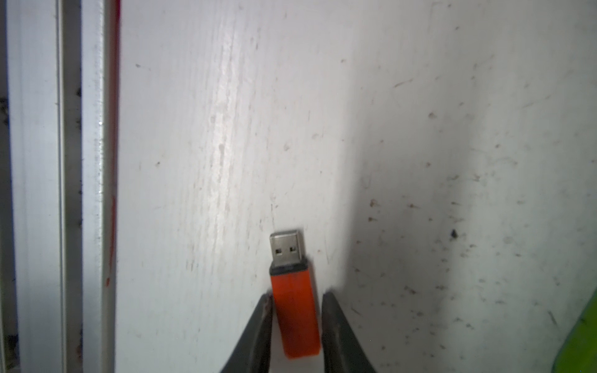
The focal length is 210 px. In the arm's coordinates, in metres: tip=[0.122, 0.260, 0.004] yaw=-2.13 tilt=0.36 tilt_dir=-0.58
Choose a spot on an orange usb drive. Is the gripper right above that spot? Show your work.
Orange usb drive: pixel (295, 310)
Going straight down, the gripper lands at: (297, 304)
Gap right in the image ≈ -0.002 m
Gap up in the image ≈ 0.001 m
Image right, in the arm's axes = (cos(yaw), sin(yaw)) = (cos(-2.13), sin(-2.13)) = (-0.531, -0.848)
Image up, in the arm's axes = (-sin(yaw), cos(yaw)) = (0.848, -0.531)
Move = gap right · image right + gap up · image up = -0.002 · (-0.531, -0.848) + 0.001 · (0.848, -0.531) = (0.002, 0.001) m
Target = tip + move = (0.122, 0.260) + (0.002, 0.001) = (0.124, 0.261) m
Length of the move = √(0.002² + 0.001²) = 0.002 m
Lined up (within 0.02 m)? 0.002 < 0.02, so yes
